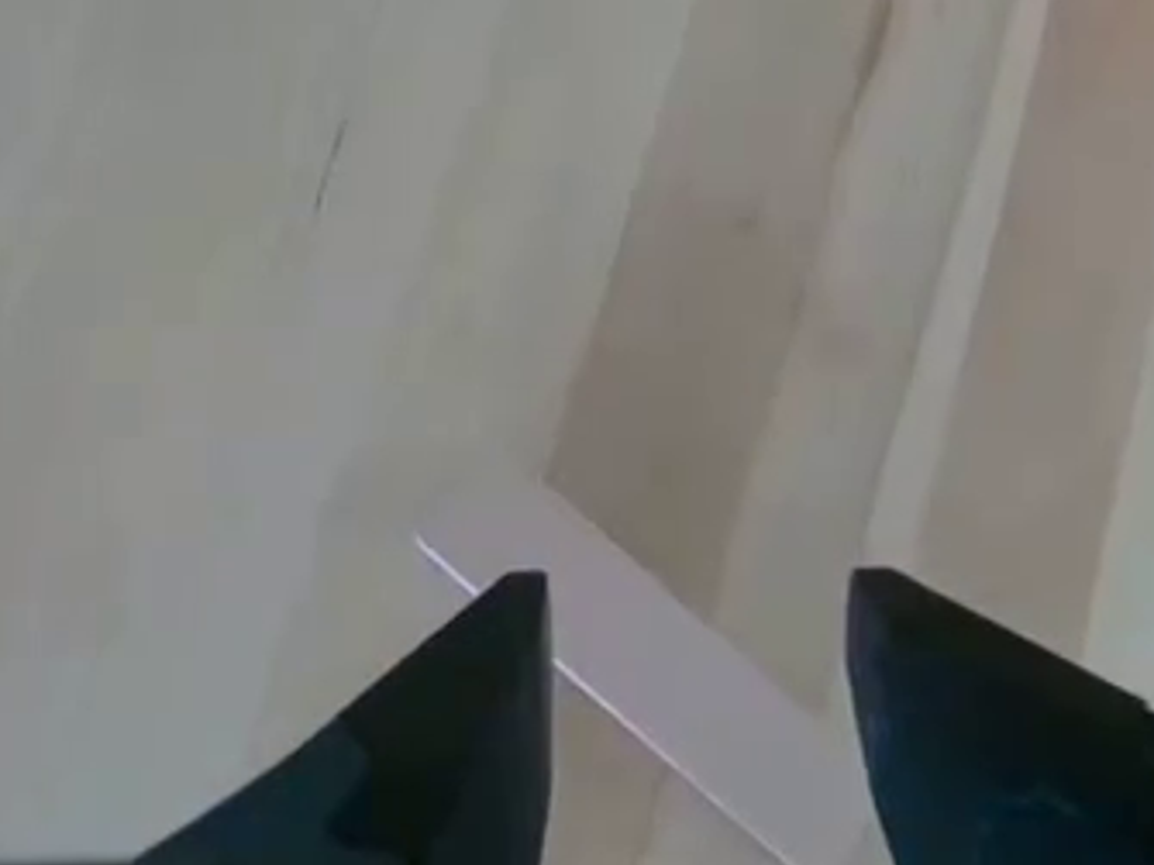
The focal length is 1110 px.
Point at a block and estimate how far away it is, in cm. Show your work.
Pixel: (628, 690)
Edges: (462, 498), (855, 839)
Apparent size = sqrt((855 - 462)^2 + (839 - 498)^2) = 520 px
Physical size: about 12.7 cm
Distance from the camera = focal length * physical size / apparent size = 1110 * 12.7 / 520 = 27.1 cm
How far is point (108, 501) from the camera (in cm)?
25.8
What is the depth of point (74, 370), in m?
0.262
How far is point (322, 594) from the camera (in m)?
0.262
